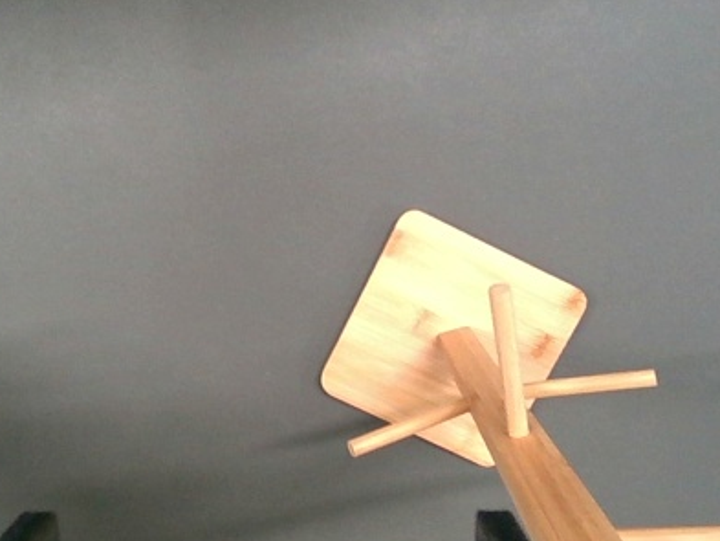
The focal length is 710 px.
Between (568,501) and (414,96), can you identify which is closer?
(568,501)

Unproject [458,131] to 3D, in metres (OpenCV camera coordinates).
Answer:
(0.074, -0.106, 0.551)

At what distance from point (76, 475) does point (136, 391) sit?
0.306ft

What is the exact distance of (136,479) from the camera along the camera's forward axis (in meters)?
0.580

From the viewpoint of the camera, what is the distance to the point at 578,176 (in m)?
0.559

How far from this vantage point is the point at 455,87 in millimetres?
546

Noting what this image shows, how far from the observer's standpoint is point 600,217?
0.564 metres

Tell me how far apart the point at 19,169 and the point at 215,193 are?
158mm

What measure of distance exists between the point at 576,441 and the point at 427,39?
33.9cm

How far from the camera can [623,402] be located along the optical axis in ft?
1.920

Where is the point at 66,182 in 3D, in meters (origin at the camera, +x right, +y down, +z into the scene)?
(-0.232, -0.070, 0.545)

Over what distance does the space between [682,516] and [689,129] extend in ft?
1.026

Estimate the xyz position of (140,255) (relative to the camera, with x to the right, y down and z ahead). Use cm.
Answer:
(-17.6, -1.2, 55.5)

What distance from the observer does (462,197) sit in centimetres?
55.8

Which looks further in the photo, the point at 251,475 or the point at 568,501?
the point at 251,475

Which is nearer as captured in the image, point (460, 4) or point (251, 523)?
point (460, 4)

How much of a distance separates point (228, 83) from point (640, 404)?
414 mm

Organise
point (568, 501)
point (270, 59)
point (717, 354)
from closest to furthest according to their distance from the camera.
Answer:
point (568, 501), point (270, 59), point (717, 354)

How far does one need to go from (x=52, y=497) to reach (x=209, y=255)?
0.252 meters

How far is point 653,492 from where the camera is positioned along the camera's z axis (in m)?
0.597

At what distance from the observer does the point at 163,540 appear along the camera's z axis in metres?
0.588

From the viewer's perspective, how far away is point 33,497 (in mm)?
579

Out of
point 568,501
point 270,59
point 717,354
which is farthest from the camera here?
point 717,354
